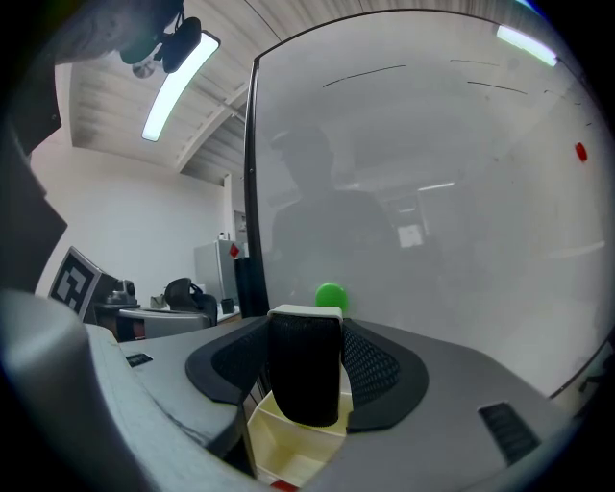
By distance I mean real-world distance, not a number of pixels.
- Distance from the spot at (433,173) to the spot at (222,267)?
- 7.3 feet
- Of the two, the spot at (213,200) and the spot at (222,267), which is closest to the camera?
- the spot at (222,267)
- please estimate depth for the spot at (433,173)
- 0.3 feet
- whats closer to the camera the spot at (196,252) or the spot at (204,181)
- the spot at (196,252)
